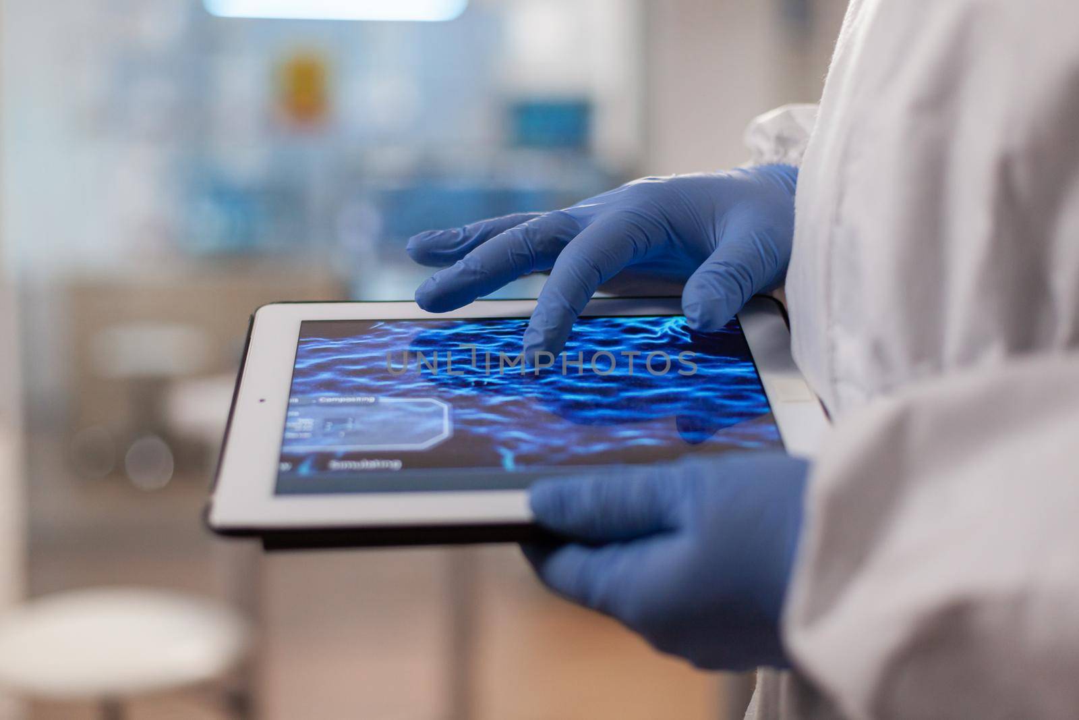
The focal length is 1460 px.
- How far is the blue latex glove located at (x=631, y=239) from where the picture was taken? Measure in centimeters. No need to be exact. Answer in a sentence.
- Seen from the camera, the blue latex glove located at (x=631, y=239) lies at a depth of 67 cm.
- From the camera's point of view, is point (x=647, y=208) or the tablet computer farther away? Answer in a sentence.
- Between the tablet computer and point (x=647, y=208), the more distant from the lens is point (x=647, y=208).
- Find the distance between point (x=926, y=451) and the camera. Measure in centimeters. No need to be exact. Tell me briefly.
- Point (x=926, y=451) has a depth from the camera of 47 cm.
